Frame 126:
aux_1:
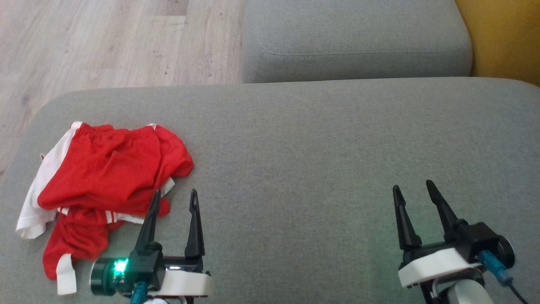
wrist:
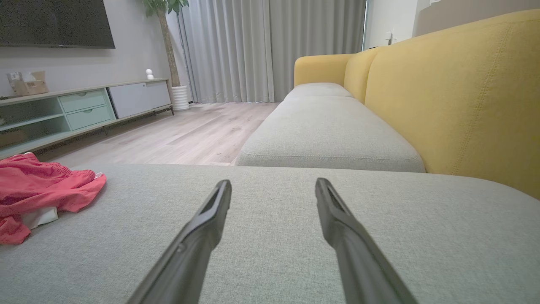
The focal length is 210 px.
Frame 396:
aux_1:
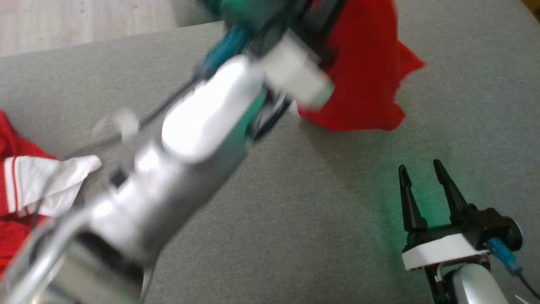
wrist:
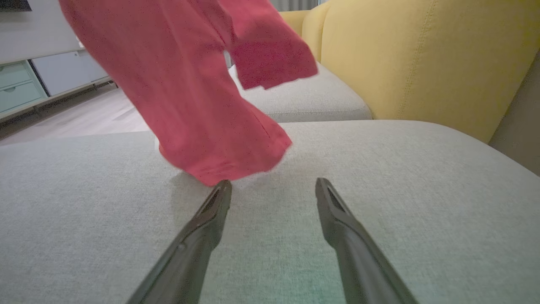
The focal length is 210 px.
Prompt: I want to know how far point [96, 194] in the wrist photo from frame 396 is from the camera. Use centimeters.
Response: 23.4

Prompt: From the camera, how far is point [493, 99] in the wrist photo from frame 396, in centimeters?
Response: 48.0

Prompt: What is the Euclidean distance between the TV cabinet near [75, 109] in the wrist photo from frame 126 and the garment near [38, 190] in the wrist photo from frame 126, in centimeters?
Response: 199.7

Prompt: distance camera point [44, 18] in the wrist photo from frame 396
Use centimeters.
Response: 195.5

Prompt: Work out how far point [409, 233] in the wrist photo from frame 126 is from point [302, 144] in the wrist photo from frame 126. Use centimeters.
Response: 42.4

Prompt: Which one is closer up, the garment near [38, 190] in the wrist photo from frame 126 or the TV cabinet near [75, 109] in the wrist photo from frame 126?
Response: garment

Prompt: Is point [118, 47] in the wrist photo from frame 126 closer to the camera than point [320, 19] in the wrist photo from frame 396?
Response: no

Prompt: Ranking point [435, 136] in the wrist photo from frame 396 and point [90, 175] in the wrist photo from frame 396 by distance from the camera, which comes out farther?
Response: point [435, 136] in the wrist photo from frame 396

